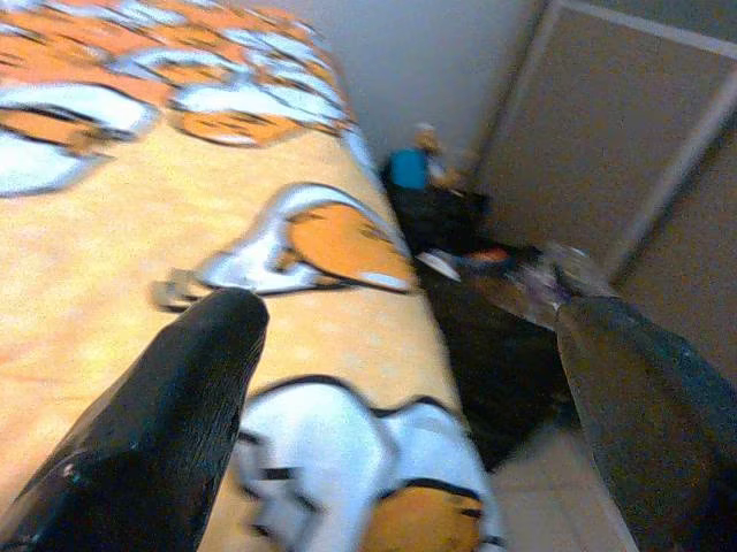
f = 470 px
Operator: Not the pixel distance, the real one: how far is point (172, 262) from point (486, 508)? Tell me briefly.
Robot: The direct distance between point (172, 262) and point (486, 508) works out to 271 millimetres.
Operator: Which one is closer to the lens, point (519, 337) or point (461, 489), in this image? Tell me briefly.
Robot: Of point (519, 337) and point (461, 489), the shallower in depth is point (461, 489).
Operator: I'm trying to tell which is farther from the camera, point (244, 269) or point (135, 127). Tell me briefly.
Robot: When point (244, 269) and point (135, 127) are compared by camera distance, the farther is point (135, 127).
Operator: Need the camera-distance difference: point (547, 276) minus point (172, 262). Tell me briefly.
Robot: The additional distance from the camera to point (547, 276), beyond point (172, 262), is 669 millimetres.
